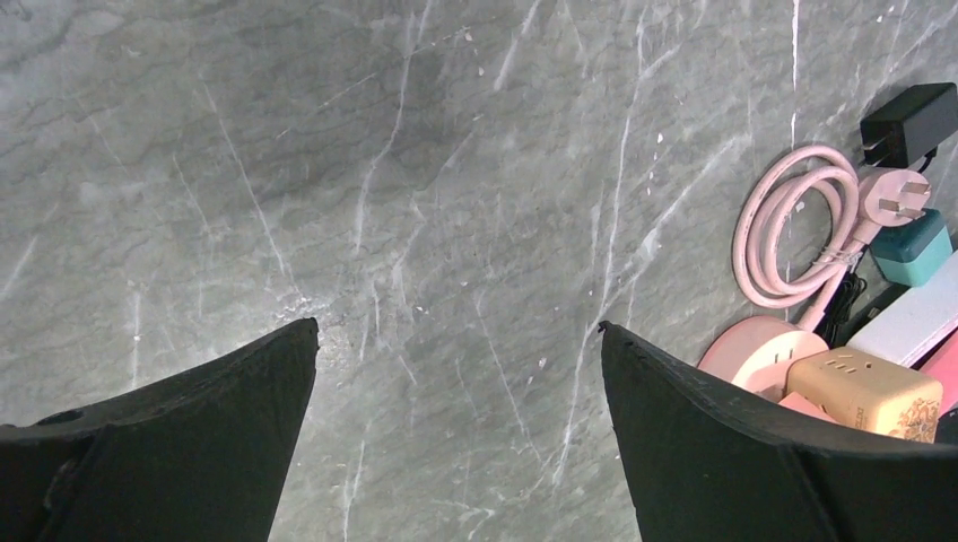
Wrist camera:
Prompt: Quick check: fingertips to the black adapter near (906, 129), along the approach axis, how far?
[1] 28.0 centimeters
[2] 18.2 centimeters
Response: [2] 18.2 centimeters

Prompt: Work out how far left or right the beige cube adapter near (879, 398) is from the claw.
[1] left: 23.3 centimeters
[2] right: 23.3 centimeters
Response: [2] right: 23.3 centimeters

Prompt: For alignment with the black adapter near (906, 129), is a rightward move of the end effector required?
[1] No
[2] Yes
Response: [2] Yes

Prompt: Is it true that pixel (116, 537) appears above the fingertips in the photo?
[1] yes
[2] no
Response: [2] no

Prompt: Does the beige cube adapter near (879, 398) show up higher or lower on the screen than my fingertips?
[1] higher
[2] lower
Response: [2] lower

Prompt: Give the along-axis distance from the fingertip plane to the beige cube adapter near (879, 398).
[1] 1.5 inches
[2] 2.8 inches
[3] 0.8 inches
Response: [1] 1.5 inches

